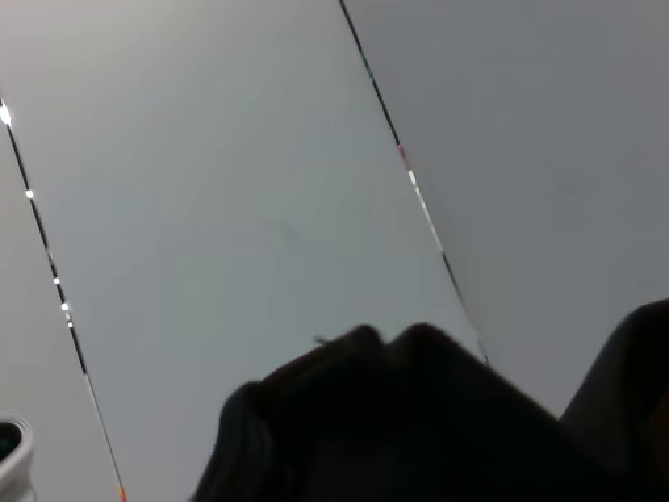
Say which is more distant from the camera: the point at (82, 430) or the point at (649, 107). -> the point at (82, 430)
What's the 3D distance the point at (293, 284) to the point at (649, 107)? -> 40.1 cm
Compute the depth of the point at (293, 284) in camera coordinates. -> 87.0 cm
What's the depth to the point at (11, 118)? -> 81.4 cm
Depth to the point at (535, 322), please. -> 82.9 cm
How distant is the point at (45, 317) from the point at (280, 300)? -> 24.0 cm
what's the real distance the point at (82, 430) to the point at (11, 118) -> 32.6 cm
